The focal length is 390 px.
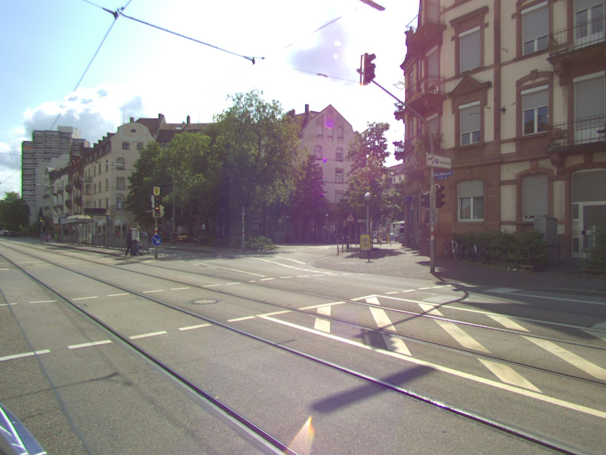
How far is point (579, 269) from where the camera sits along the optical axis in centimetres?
1296

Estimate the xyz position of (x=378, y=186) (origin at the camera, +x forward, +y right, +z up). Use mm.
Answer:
(27143, 5379, 2843)

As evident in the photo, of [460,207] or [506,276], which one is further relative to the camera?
[460,207]

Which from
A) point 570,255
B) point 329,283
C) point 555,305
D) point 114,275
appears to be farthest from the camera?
point 570,255

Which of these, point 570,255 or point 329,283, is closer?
point 329,283

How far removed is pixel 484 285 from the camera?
10.7 meters

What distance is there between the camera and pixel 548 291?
9539mm

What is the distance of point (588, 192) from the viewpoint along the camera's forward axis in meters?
15.5

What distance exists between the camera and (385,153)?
1284 inches

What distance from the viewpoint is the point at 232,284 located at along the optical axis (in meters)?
10.9

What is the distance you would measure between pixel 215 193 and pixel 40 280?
2063 centimetres

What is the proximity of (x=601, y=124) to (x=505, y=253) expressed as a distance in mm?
6566

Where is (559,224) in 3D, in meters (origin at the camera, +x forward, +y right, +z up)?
(15.57, 10.53, 0.11)

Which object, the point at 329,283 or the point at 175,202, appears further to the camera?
the point at 175,202

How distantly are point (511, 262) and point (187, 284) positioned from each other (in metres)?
11.4

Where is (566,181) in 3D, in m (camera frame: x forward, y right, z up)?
(15.88, 11.06, 1.88)

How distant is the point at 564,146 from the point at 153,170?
157ft

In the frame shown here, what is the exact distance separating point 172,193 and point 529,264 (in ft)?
115

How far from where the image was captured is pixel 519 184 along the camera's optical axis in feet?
56.9

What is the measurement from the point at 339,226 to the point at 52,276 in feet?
162

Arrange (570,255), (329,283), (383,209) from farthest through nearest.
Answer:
(383,209)
(570,255)
(329,283)

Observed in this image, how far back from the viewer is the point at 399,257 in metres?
20.7

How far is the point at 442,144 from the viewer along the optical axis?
65.9 ft
